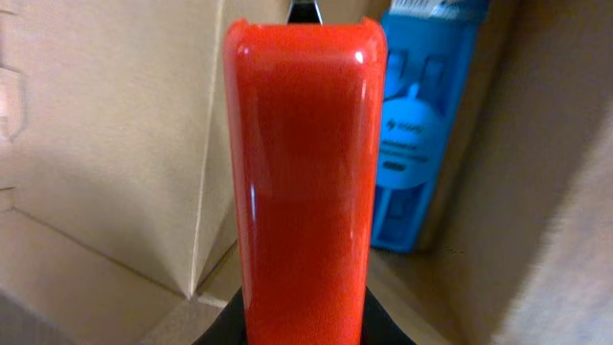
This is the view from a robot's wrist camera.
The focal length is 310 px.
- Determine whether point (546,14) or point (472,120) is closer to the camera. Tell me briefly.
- Looks like point (546,14).
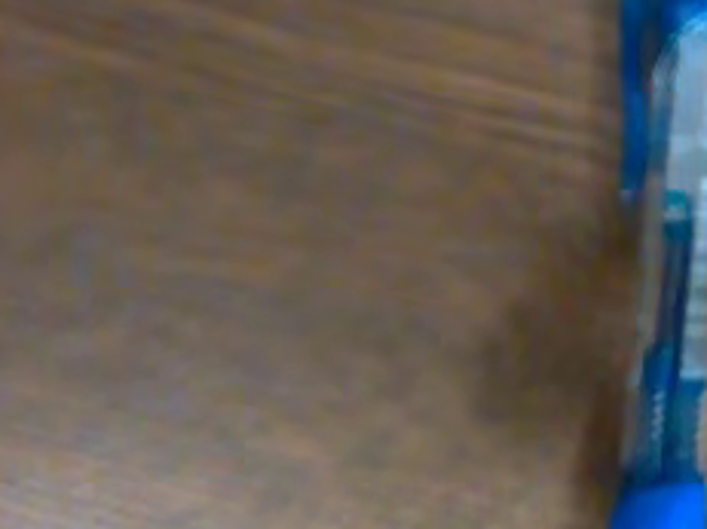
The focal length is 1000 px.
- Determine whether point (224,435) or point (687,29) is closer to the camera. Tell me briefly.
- Looks like point (687,29).
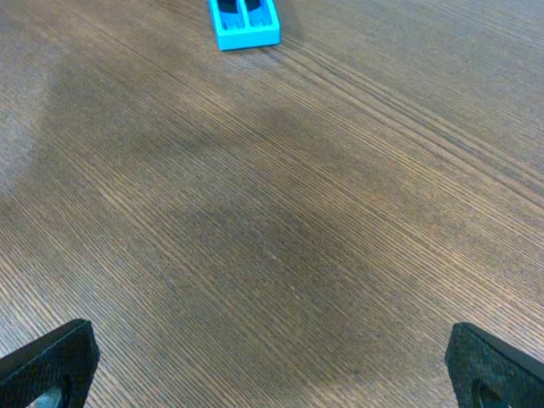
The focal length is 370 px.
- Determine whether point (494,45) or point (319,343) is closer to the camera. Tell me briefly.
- Looks like point (319,343).
